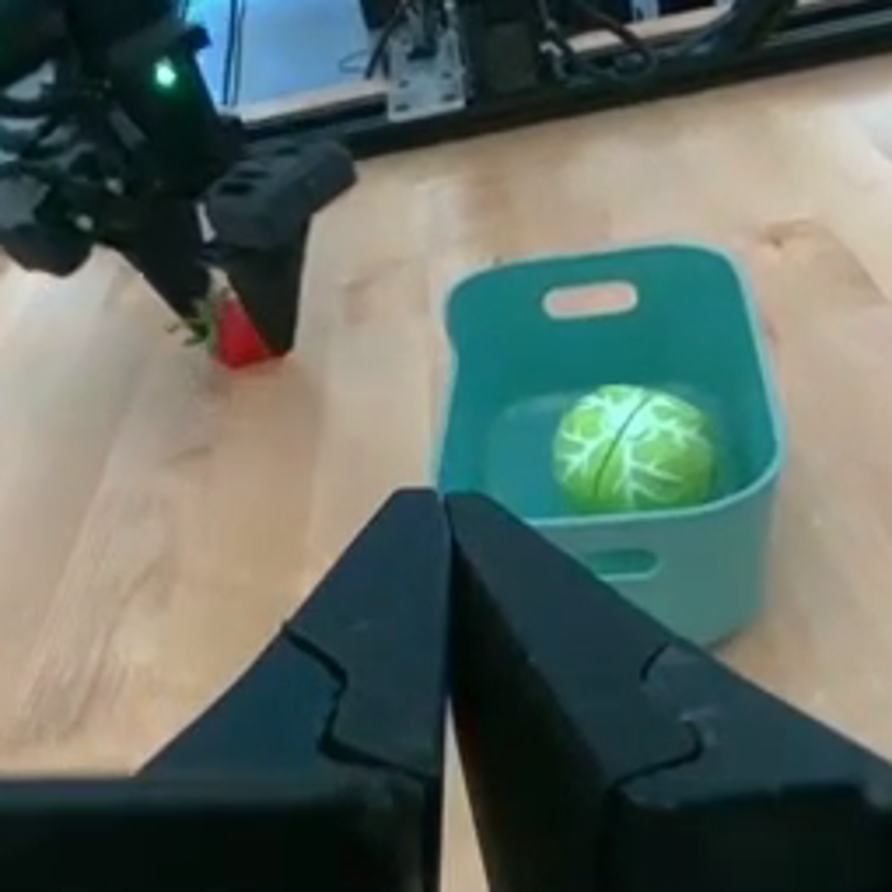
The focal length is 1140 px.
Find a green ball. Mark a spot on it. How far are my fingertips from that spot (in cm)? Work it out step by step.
Where the fingertips would meet: at (453, 552), depth ≈ 11.0 cm
Green ball: at (638, 463), depth ≈ 34.1 cm
Forward = object depth - fingertip depth = 34.1 - 11.0 = 23.1 cm
Right of the fingertips ≈ 7.7 cm
Down from the fingertips ≈ 1.4 cm
Total distance = √(forward² + right² + down²) = √(23.1² + 7.7² + 1.4²) = 24.4 cm
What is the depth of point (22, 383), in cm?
57.3
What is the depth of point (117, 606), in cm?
40.0
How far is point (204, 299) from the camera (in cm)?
53.4
